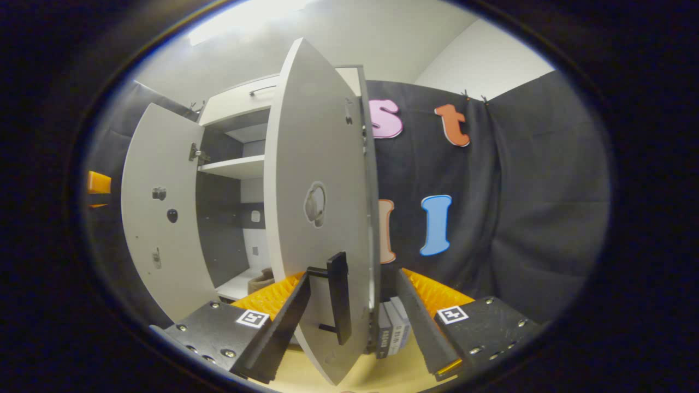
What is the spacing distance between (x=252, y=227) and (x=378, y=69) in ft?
8.369

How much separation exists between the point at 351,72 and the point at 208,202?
0.641 m

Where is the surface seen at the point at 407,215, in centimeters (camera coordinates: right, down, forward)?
(25.2, 7.6, 74.2)

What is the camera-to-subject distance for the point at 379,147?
28.99 inches

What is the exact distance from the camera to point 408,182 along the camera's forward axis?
73.9 cm

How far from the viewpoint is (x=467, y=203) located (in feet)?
2.383

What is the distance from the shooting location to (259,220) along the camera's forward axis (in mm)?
632

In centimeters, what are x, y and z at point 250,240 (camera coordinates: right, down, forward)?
(-41.2, 19.2, 62.8)

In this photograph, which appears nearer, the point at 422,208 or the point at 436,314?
the point at 436,314

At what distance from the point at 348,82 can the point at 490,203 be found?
886 mm

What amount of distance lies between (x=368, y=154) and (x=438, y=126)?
24.16 inches

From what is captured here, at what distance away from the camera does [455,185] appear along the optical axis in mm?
732

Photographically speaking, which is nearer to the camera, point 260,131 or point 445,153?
point 260,131

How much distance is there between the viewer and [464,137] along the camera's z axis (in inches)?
28.26

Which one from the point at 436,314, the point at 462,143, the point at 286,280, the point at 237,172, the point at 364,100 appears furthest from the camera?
the point at 462,143

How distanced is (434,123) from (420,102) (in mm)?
160

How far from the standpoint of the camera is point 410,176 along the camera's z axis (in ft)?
2.420

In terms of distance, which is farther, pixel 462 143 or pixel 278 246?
pixel 462 143

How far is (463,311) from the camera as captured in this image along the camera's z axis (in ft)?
0.200

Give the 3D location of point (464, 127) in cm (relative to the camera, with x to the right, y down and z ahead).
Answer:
(61.6, -44.5, 72.0)

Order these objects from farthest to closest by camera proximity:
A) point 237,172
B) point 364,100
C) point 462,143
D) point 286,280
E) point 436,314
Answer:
point 462,143
point 237,172
point 364,100
point 286,280
point 436,314

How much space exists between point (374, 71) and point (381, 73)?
0.126m

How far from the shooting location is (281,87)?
0.136 m
